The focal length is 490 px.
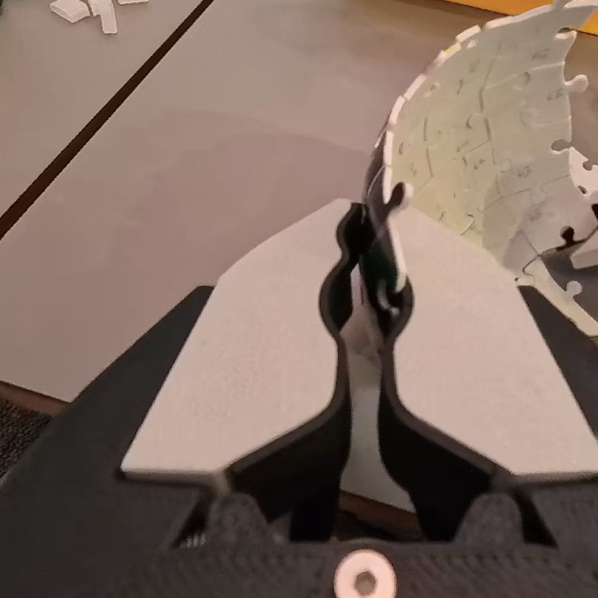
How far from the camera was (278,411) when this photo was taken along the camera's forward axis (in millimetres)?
74

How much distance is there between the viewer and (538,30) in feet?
0.444

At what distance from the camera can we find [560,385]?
0.234ft

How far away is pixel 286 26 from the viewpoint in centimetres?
26.4

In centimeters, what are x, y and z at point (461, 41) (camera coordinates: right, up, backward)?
(4.6, 7.3, -12.4)

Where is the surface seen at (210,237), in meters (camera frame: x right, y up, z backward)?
(-0.032, 0.026, -0.196)

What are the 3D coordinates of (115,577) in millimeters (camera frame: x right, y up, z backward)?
(-17, -27, -57)

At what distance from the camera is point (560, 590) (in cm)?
4.9

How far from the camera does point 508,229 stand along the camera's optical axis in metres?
0.181

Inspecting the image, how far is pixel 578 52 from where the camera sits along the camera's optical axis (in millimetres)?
279

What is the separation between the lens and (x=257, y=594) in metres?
0.053

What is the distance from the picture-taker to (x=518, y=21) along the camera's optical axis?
12.9 cm
